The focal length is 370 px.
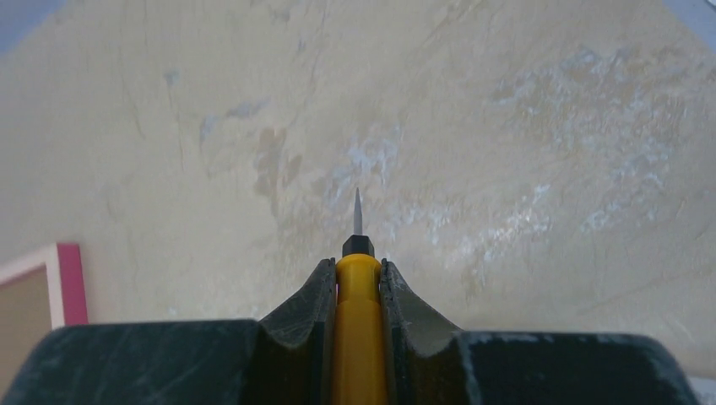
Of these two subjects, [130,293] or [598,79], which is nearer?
[598,79]

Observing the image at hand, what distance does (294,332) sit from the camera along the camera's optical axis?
0.255 ft

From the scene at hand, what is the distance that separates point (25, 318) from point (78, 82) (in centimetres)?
24.0

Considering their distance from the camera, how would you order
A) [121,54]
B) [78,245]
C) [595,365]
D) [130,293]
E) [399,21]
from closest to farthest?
[595,365] → [399,21] → [130,293] → [78,245] → [121,54]

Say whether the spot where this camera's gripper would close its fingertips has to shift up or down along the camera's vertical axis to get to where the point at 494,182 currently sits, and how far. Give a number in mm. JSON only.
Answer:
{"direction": "up", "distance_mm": 43}

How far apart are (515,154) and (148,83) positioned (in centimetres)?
33.9

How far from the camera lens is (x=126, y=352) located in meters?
0.033

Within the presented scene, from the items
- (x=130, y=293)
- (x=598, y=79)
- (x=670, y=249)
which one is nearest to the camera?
(x=670, y=249)

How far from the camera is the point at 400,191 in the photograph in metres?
0.264

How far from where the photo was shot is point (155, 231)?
0.318 m

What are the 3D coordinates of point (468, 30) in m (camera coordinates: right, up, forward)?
(0.077, 0.131, 0.270)

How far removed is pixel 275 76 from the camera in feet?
1.020

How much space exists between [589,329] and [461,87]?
0.179 meters

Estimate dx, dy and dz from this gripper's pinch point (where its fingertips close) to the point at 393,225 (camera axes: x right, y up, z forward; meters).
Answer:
(0.022, 0.013, 0.113)

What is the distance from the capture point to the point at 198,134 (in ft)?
1.059

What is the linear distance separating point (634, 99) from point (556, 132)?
50 mm

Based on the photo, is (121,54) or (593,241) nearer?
(593,241)

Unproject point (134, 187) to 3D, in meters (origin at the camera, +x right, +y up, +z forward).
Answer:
(-0.211, 0.018, 0.333)

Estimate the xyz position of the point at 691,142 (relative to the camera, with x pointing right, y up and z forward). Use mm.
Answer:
(197, 40, 219)

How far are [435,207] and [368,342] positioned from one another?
6.59 inches

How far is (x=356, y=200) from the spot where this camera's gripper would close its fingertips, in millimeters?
119

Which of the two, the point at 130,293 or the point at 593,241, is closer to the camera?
the point at 593,241

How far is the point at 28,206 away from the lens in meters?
0.368

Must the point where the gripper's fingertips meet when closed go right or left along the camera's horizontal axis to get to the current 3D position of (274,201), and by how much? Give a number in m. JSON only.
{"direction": "left", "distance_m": 0.069}

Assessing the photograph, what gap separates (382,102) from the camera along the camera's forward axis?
27.9 centimetres

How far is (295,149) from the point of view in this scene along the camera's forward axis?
0.293 metres

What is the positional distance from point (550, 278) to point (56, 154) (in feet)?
1.522
